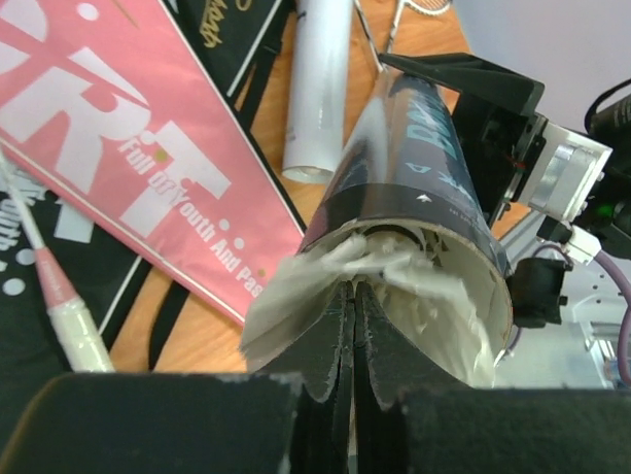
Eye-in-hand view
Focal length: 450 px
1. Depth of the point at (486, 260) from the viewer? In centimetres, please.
12.5
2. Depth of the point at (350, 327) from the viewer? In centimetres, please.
10.4
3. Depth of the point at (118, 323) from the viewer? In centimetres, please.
40.1
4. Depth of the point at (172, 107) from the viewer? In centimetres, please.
43.1
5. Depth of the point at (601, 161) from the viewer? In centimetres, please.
24.8
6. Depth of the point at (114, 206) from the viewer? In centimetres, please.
39.6
